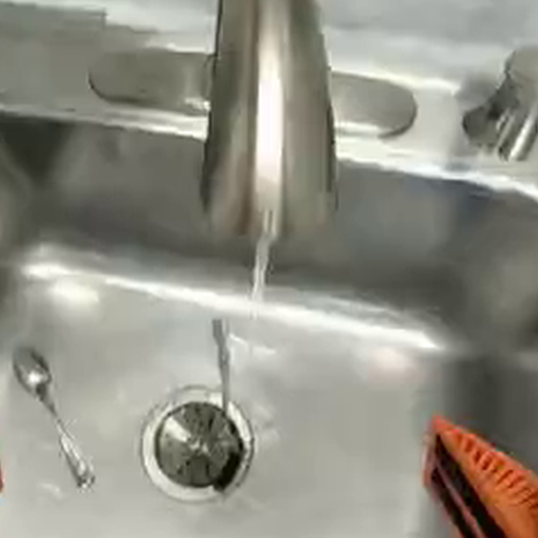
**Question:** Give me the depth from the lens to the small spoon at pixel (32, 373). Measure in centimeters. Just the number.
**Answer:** 57.2

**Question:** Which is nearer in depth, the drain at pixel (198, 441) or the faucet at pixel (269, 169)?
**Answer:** faucet

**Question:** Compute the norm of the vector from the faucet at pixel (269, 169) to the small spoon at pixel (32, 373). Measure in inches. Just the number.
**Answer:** 17.7

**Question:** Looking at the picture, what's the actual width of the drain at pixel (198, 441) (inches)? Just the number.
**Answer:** 4.3

